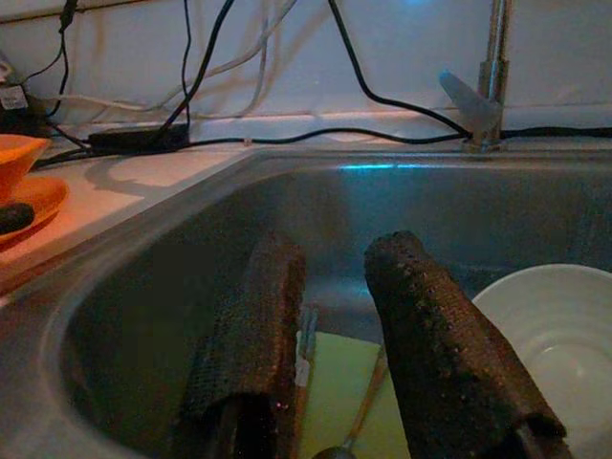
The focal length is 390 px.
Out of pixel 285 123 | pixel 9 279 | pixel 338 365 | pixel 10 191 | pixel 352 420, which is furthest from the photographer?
pixel 285 123

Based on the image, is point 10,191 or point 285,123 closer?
point 10,191

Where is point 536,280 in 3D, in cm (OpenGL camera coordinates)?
(20.7, -5.0, -33.9)

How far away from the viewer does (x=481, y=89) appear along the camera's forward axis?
391 mm

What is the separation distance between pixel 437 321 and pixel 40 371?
0.512ft

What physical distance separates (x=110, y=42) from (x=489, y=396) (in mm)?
667

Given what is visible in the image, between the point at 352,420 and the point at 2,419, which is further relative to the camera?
the point at 352,420

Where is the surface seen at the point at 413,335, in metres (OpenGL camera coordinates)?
(0.019, -0.020, -0.068)

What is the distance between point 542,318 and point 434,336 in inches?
12.84

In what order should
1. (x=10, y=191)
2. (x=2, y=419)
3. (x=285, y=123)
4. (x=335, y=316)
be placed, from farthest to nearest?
1. (x=285, y=123)
2. (x=335, y=316)
3. (x=10, y=191)
4. (x=2, y=419)

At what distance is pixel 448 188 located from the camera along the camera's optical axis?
41.6cm

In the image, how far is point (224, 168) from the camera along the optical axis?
43.4 centimetres

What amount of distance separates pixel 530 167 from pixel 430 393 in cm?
40.6

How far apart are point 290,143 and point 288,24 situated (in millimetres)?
149

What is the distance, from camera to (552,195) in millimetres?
392

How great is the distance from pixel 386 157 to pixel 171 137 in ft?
0.990

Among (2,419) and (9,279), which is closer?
(2,419)

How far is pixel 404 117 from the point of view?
0.488 metres

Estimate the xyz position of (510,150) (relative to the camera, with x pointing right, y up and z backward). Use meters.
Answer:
(0.225, 0.081, -0.418)

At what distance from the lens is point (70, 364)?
16.9 cm

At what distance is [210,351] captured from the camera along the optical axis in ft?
0.199

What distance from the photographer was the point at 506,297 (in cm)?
34.2

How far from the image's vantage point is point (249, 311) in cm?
6.5
